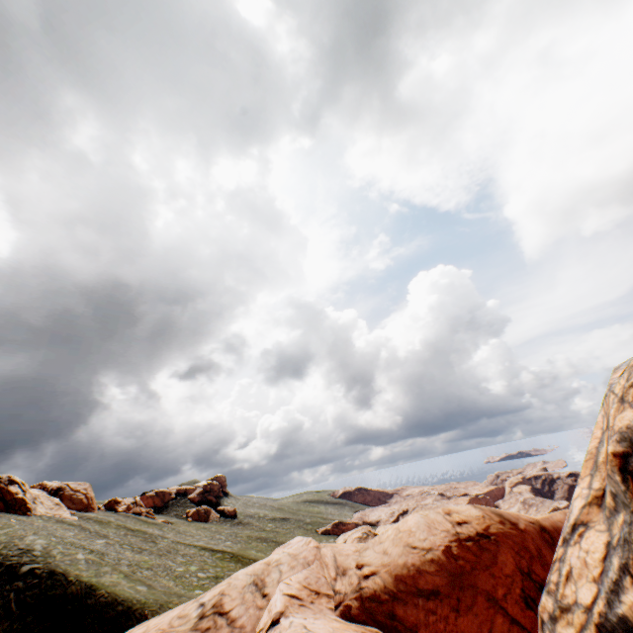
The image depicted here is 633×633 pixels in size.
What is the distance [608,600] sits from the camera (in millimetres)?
7215

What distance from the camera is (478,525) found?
14898mm

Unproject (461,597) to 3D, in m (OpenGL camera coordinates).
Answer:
(5.87, -11.41, -12.83)

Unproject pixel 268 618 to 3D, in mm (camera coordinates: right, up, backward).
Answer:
(-1961, -12351, -12938)

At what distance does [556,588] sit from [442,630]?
6.10m

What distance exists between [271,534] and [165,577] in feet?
137

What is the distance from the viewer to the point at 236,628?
13.2 m

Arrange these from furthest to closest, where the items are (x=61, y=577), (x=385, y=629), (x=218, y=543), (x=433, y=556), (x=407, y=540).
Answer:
(x=218, y=543), (x=61, y=577), (x=407, y=540), (x=433, y=556), (x=385, y=629)

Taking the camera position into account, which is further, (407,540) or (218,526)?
(218,526)

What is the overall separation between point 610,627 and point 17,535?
42.4m

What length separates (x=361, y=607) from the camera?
43.1 ft

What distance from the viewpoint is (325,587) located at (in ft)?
48.3

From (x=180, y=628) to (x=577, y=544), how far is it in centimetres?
1570

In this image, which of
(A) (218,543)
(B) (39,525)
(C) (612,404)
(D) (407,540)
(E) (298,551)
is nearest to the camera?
(C) (612,404)

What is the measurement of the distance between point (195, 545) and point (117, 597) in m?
38.2

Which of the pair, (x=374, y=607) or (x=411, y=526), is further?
(x=411, y=526)

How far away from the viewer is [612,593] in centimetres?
719

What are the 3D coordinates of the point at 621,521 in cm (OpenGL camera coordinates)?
(750, -505, -778)

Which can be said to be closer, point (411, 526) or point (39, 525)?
point (411, 526)

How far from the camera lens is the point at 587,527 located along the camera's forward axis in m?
8.76

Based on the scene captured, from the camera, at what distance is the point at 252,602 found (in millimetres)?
14430

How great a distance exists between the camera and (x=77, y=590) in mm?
23672

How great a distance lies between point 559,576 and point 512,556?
5607 millimetres
